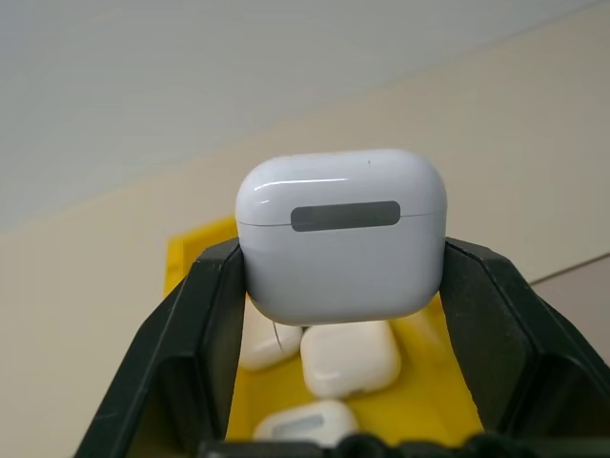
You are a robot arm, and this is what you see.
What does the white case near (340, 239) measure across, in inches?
I'd estimate 1.9 inches.

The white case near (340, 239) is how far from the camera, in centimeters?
Close to 8.5 centimeters.

